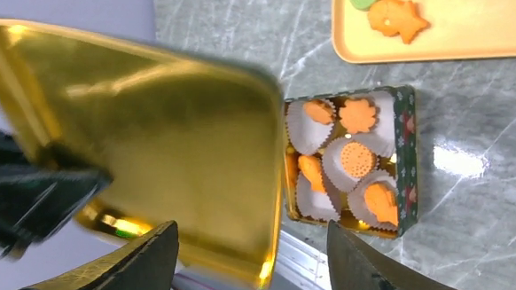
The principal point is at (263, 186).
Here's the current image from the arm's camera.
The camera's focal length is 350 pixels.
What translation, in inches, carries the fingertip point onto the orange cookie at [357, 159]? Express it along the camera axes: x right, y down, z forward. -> 4.9, -2.1, 11.5
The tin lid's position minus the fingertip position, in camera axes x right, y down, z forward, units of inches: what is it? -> -1.6, -2.0, 1.9
